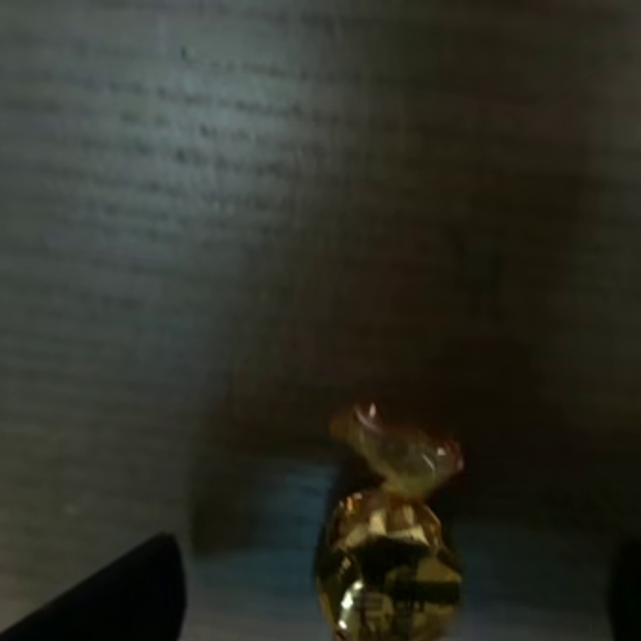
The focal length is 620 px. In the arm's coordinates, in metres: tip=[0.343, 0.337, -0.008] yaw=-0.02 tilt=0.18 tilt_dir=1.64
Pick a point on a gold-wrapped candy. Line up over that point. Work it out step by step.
Gold-wrapped candy: pixel (389, 569)
Where the gripper would land: (405, 537)
Offset right in the image ~ -0.002 m
Offset up in the image ~ 0.002 m
Image right, in the arm's axes = (cos(yaw), sin(yaw)) = (cos(-0.02), sin(-0.02)) = (1.000, -0.020)
Image up, in the arm's axes = (-sin(yaw), cos(yaw)) = (0.020, 1.000)
Move = offset right * image right + offset up * image up = -0.002 * (1.000, -0.020) + 0.002 * (0.020, 1.000) = (-0.002, 0.002) m
Goal = tip + move = (0.343, 0.337) + (-0.002, 0.002) = (0.341, 0.339) m
Distance to move = sqrt((-0.002)**2 + 0.002**2) = 0.003 m
Lined up before the move (within 0.02 m)? 0.003 < 0.02, so yes
